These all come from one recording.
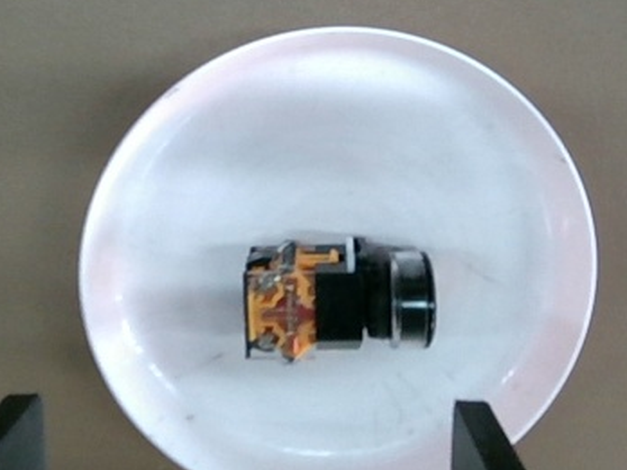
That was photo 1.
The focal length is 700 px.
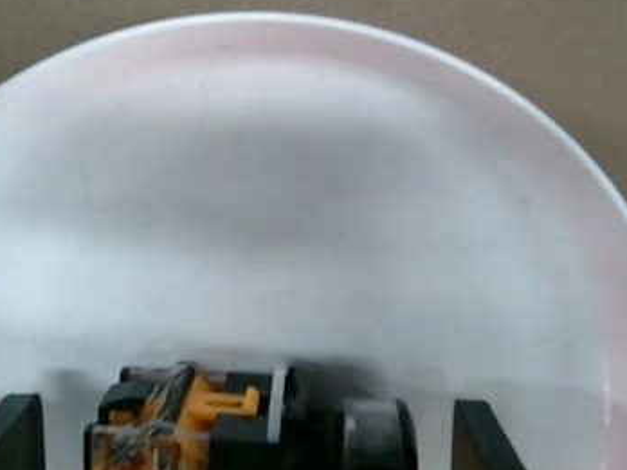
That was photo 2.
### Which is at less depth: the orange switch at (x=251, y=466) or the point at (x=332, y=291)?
Between the orange switch at (x=251, y=466) and the point at (x=332, y=291), the one more in the foreground is the orange switch at (x=251, y=466).

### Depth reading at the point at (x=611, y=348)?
Measured from the camera, the point at (x=611, y=348) is 162 mm away.

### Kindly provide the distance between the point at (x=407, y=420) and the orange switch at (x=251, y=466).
The distance of the point at (x=407, y=420) from the orange switch at (x=251, y=466) is about 35 mm.

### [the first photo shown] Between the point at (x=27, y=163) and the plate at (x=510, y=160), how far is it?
The distance from the plate at (x=510, y=160) to the point at (x=27, y=163) is 179 mm.

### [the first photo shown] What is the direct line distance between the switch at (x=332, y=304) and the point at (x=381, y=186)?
Going straight from the switch at (x=332, y=304) to the point at (x=381, y=186) covers 50 mm.

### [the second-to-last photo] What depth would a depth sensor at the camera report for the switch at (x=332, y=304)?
Along the camera's viewing axis, the switch at (x=332, y=304) is 244 mm out.

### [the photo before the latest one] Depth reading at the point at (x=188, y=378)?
In camera coordinates, the point at (x=188, y=378) has a depth of 279 mm.

